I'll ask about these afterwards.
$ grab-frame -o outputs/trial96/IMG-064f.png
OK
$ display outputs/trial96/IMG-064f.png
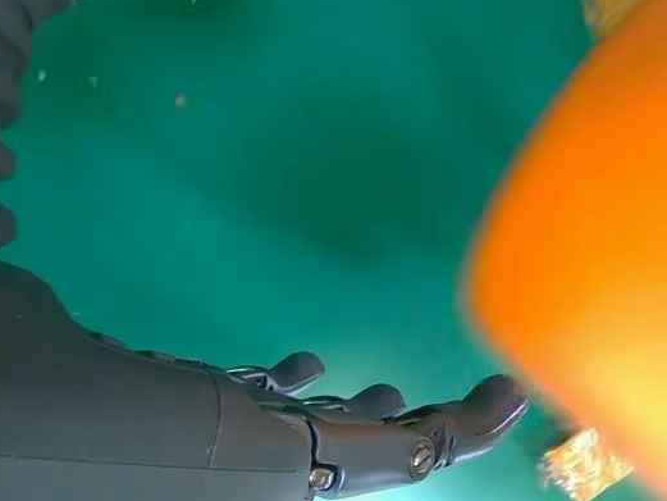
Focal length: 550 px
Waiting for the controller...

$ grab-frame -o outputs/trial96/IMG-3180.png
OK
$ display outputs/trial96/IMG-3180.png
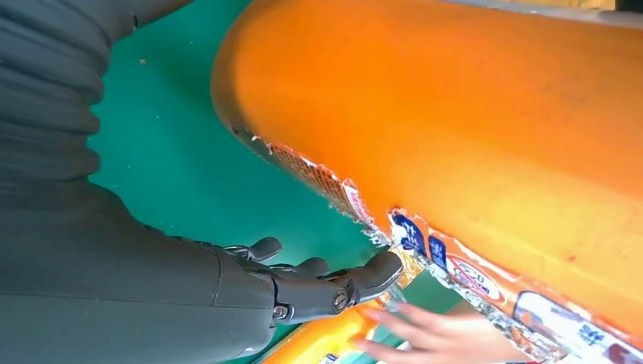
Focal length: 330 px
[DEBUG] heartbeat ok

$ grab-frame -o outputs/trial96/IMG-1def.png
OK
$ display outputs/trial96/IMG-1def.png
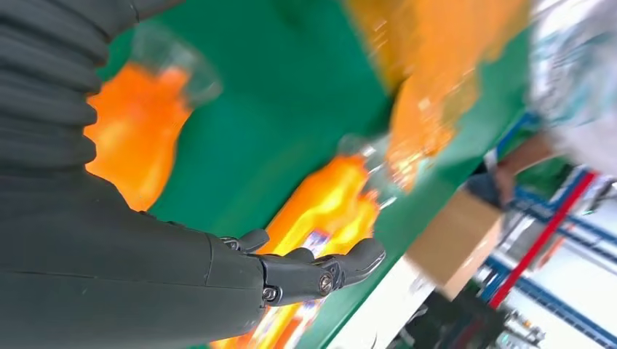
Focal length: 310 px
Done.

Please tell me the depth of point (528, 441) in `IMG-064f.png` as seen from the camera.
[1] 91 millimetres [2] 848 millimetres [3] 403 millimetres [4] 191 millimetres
3
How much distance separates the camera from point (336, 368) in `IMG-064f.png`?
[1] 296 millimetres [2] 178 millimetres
1
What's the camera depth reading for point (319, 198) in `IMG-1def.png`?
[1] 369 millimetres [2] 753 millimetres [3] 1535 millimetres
1
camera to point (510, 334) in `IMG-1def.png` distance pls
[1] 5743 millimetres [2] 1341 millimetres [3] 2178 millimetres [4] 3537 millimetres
4
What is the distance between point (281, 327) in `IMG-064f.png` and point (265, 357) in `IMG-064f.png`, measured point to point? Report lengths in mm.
18 millimetres
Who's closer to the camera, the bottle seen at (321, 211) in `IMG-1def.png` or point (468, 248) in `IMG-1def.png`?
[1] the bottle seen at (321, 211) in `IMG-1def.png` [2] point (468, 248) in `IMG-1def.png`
1
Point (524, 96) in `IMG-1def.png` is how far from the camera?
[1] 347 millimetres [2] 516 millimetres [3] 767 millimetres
3
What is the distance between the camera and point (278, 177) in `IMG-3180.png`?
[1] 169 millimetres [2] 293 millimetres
2
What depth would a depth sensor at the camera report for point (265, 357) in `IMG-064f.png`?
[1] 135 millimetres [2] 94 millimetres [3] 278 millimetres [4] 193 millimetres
3
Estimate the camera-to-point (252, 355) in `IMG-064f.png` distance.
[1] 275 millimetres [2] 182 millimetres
1
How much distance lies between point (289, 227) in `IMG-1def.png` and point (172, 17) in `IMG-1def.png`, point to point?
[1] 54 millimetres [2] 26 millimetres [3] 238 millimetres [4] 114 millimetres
3
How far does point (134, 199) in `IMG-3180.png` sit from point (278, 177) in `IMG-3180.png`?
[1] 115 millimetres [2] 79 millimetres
1
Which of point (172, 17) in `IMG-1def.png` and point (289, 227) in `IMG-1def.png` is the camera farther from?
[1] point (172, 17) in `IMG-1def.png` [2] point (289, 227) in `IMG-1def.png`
2
